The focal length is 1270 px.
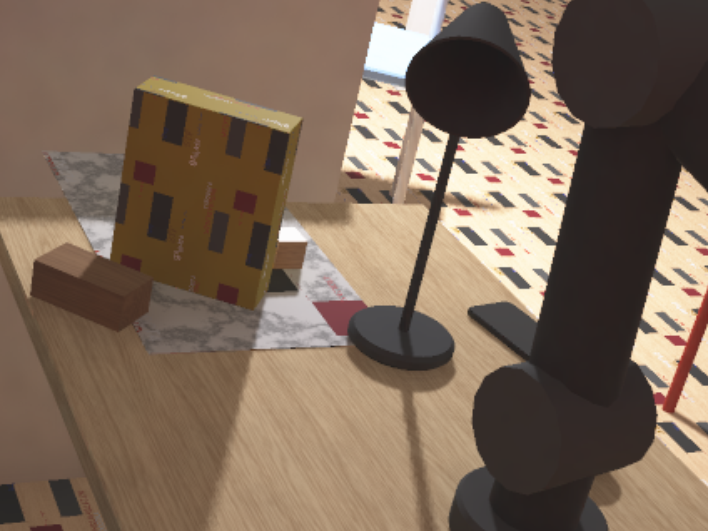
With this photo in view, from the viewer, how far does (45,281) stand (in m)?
1.320

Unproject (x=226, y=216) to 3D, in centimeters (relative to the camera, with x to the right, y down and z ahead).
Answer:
(-13.7, -5.3, 136.7)

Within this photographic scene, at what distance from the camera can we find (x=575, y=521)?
1.094 metres

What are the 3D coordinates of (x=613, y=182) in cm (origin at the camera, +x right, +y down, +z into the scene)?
(19.8, -6.3, 96.2)

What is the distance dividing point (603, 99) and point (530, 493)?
329 millimetres

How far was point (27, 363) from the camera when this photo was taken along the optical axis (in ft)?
6.514

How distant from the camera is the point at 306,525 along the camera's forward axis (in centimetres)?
108.8

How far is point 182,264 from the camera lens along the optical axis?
1.402 metres

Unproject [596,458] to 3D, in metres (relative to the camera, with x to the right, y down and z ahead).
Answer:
(0.200, 0.159, 1.035)

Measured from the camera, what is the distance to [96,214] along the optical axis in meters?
1.537

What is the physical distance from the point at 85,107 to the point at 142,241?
0.487 metres

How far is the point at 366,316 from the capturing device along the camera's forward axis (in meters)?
1.412

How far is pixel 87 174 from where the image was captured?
163.6 centimetres

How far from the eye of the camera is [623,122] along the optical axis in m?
0.919
